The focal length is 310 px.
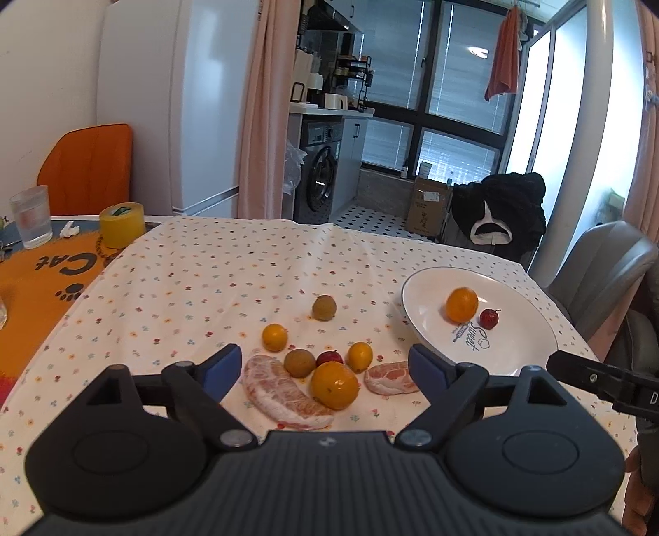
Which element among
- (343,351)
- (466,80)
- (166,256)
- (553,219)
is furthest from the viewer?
(466,80)

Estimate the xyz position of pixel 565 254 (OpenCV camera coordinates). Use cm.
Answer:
(103.2, -9.1, 102.6)

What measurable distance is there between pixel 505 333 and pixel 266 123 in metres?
1.105

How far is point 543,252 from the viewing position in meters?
1.113

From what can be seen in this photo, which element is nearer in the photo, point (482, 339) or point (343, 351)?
point (343, 351)

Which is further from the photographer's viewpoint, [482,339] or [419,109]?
[419,109]

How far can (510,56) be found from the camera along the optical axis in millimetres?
1312

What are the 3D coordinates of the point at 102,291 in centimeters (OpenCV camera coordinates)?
(-26.8, 1.9, 29.5)

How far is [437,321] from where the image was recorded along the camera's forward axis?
34.6cm

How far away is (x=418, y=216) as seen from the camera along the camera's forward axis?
2.432 m

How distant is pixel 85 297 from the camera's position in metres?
0.279

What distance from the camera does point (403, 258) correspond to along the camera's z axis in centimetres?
48.7

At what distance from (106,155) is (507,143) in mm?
2721

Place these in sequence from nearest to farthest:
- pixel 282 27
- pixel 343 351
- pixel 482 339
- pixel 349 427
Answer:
pixel 349 427
pixel 343 351
pixel 482 339
pixel 282 27

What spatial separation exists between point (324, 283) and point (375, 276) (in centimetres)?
7.7

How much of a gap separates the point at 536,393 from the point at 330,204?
86.47 inches

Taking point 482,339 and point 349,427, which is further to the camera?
point 482,339

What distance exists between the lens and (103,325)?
259 millimetres

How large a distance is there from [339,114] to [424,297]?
179.3 cm

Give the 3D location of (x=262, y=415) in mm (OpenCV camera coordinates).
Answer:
(-50, 111, 222)

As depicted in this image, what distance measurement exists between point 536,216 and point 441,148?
1729 millimetres

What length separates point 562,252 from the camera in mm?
1029

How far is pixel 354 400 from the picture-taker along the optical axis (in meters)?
0.232
